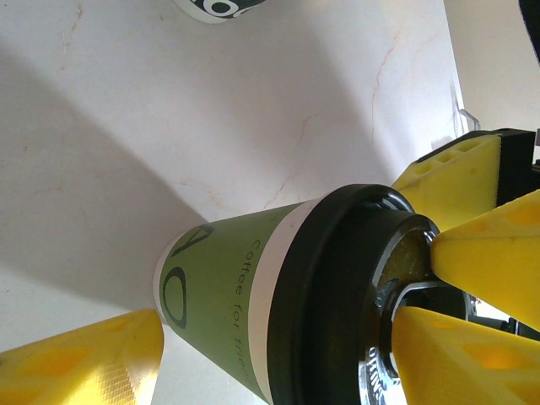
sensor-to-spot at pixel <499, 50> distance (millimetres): 532
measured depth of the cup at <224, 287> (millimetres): 112
